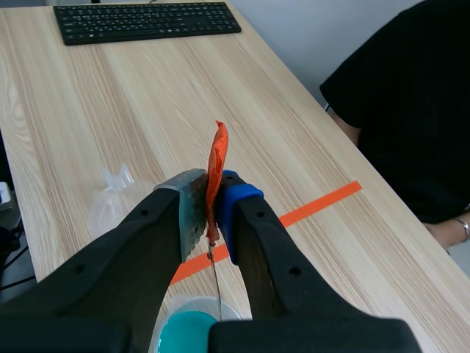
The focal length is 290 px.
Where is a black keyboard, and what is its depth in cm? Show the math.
Location: (97, 23)
Opposite edges: (58, 25), (236, 21)
Apparent span = sqrt((236 - 58)^2 + (25 - 21)^2) = 178 px
True span: about 40.4 cm
Depth = focal length * true span / apparent span = 290 * 40.4 / 178 = 65.8 cm
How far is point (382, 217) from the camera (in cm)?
52.3
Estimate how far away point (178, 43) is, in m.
0.659
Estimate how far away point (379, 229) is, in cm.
50.7
